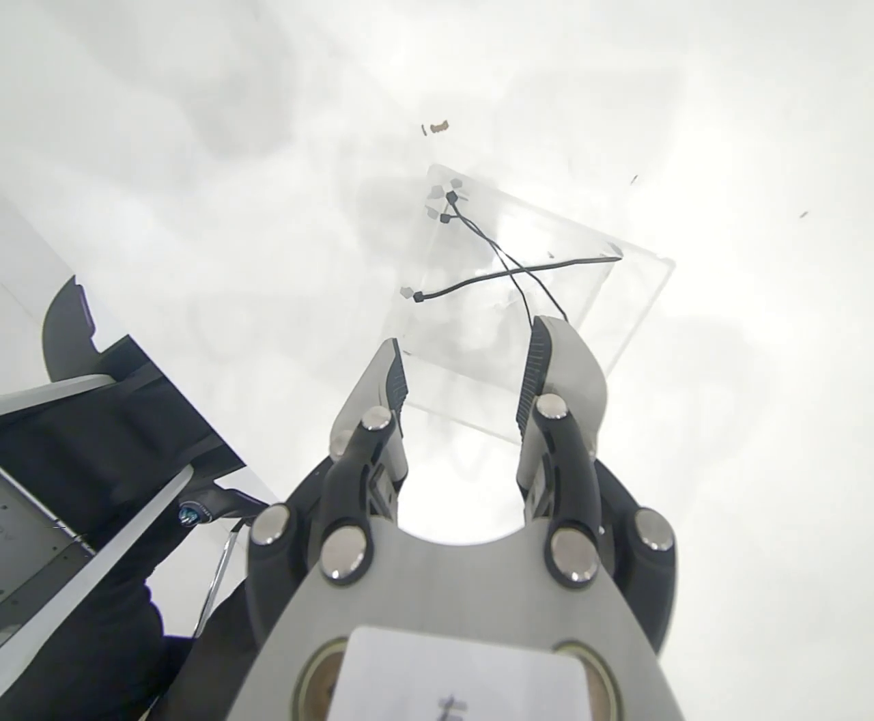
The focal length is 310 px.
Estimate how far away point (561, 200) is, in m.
0.143
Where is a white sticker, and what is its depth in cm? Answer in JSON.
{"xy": [392, 674], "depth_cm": 4.4}
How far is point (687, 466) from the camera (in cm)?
18.3
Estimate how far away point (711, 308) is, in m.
0.154
